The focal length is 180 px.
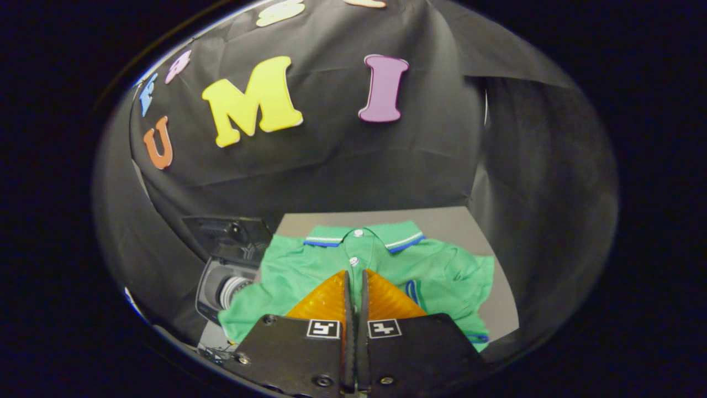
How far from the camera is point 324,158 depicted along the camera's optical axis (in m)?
0.589

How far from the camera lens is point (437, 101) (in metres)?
0.435

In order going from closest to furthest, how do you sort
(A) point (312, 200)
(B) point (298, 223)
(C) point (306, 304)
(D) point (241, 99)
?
(C) point (306, 304)
(B) point (298, 223)
(D) point (241, 99)
(A) point (312, 200)

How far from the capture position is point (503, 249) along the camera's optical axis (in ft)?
1.390

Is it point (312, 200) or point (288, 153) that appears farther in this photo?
point (312, 200)

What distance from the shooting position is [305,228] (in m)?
0.310

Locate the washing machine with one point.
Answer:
(221, 277)

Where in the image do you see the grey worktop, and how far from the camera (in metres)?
[442, 221], 0.290 metres

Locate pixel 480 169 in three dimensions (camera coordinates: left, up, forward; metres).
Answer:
(-0.411, 0.123, 0.486)

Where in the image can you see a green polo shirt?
(309, 270)

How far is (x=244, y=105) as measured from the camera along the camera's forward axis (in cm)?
41.2

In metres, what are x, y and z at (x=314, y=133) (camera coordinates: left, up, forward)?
(0.145, 0.254, 0.525)

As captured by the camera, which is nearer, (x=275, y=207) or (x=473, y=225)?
(x=473, y=225)

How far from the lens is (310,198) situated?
2.278 ft

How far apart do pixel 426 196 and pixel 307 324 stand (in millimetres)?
664

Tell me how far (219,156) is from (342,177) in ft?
1.749

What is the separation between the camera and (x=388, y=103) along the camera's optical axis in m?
0.466

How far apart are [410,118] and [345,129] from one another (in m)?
0.213

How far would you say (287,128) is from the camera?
50.3 cm

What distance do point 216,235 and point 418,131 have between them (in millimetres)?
718
